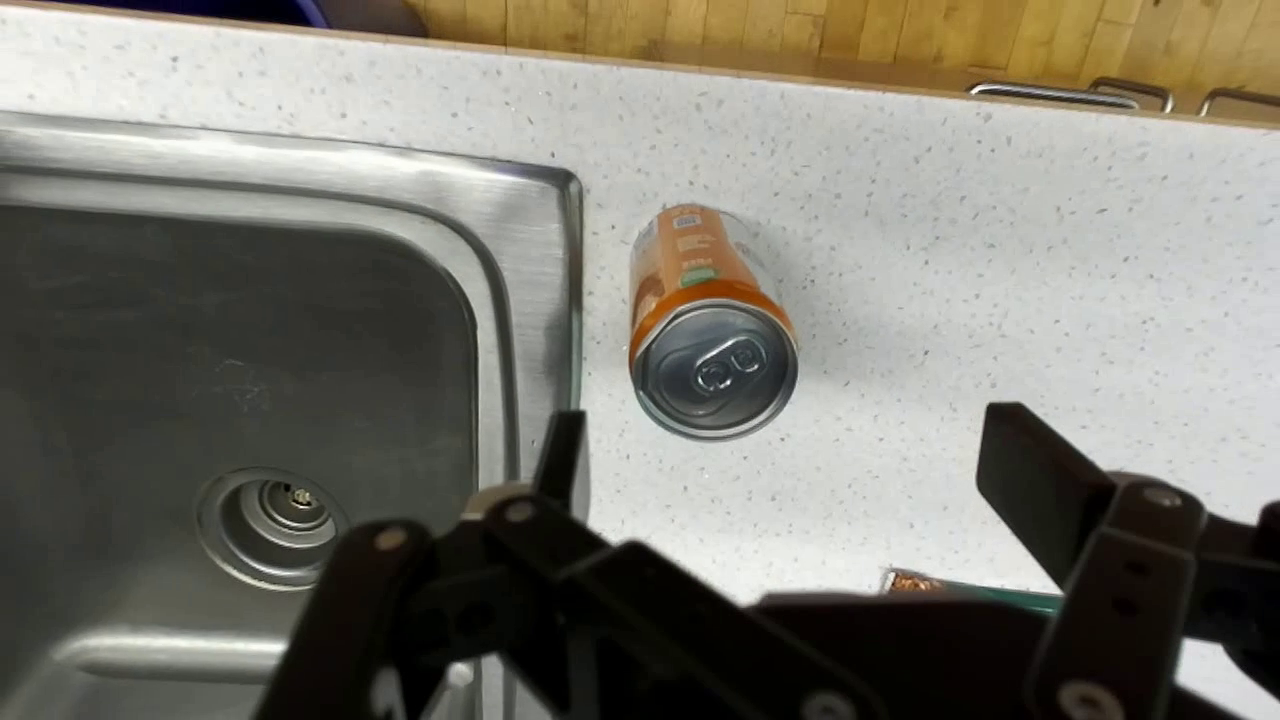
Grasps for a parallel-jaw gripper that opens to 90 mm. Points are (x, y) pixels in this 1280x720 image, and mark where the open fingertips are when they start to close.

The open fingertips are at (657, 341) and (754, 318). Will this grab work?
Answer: No

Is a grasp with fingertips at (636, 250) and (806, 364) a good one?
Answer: Yes

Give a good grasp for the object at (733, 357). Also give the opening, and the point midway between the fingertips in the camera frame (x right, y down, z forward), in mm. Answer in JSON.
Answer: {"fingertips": [[602, 352], [811, 307]], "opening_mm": 78, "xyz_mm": [22, -8, 267]}

